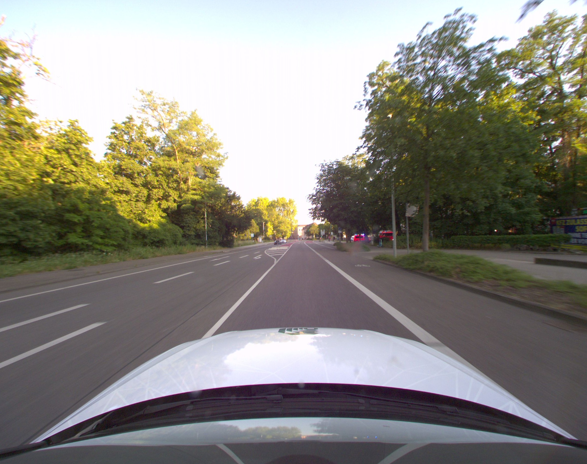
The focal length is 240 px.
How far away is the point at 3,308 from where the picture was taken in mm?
6383

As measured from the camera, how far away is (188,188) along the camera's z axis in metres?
35.7

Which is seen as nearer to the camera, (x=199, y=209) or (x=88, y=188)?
(x=88, y=188)

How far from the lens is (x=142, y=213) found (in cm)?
3011

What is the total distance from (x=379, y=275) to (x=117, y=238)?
20.3 meters

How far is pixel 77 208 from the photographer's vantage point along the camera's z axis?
17.4 meters

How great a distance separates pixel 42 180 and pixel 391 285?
22804mm

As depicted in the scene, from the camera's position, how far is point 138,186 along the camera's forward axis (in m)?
32.0

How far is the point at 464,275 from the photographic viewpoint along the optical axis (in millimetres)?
7959

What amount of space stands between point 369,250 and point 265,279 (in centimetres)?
1786

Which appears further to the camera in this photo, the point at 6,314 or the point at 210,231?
the point at 210,231

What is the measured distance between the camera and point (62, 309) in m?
5.75

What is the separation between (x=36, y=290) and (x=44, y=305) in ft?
14.3

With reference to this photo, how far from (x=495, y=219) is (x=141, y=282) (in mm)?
28054

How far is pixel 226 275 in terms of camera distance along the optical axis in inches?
406

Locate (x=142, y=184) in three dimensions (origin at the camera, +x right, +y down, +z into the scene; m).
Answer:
(-20.02, -6.21, 32.41)

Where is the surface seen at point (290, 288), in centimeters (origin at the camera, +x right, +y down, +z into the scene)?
(-8, 168, 720)

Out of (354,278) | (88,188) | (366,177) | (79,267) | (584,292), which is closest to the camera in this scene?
(584,292)

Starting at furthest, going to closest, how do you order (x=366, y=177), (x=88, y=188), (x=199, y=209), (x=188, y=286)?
(x=199, y=209), (x=88, y=188), (x=366, y=177), (x=188, y=286)

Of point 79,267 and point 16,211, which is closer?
point 16,211

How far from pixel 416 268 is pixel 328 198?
20961 mm

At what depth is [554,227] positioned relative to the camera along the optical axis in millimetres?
21548

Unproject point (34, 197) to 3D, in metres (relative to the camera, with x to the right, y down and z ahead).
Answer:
(-15.28, -1.99, 14.43)
